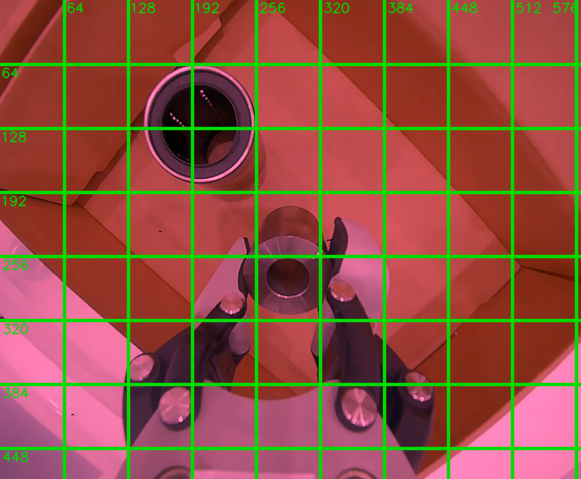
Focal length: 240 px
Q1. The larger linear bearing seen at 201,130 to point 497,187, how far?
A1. 18 cm

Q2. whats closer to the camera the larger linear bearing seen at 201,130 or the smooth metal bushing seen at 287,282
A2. the smooth metal bushing

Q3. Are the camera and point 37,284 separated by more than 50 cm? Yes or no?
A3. no

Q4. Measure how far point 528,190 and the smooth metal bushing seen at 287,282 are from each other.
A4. 14 cm

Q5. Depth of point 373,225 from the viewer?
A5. 18 cm

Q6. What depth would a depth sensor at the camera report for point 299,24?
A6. 15 cm

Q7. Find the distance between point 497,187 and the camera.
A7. 14 cm

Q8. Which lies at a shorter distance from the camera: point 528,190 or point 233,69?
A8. point 528,190

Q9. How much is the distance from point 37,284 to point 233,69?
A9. 24 cm

